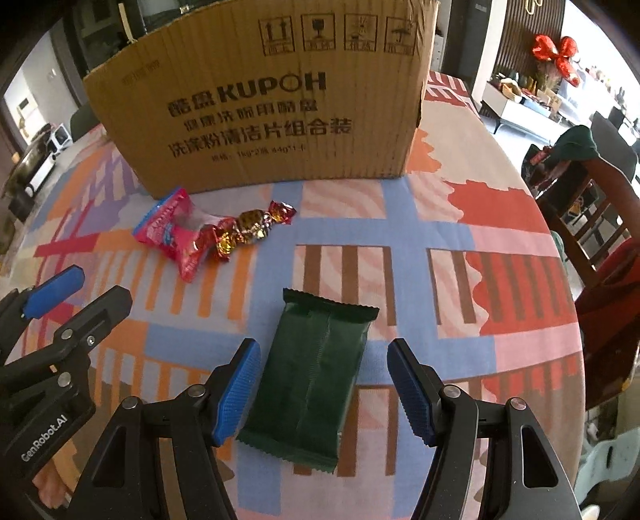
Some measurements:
which is deeper the spot at pixel <183, 248> or the spot at pixel <325, 211>
Answer in a sentence.
That would be the spot at pixel <325, 211>.
Estimate the distance that separates the spot at pixel <301, 215> and the spot at pixel <183, 248>. Tell me briefly.
Best guess: 8.5 cm.
If I'm looking through this camera, how far away is the spot at pixel <301, 215>? Tell me briefly.
Looks like 17.3 cm.
The spot at pixel <267, 268> or the spot at pixel <345, 397>, which one's closer? Tell me briefly.
The spot at pixel <345, 397>.
Does the spot at pixel <146, 202> lie beyond 35 cm of the camera? Return a boolean.
False
Looking at this photo, what's the depth of the spot at pixel <465, 175>? Tell me briefly.
About 19.0 cm.
